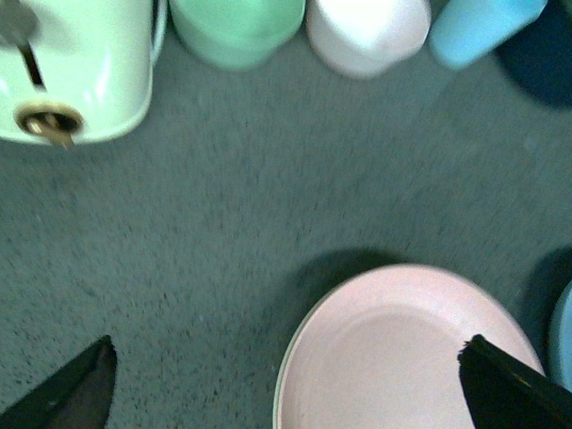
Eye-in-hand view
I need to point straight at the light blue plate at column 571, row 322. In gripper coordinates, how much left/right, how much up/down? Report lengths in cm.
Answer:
right 28.8 centimeters and down 17.3 centimeters
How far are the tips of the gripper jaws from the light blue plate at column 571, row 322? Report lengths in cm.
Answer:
~40.8 centimeters
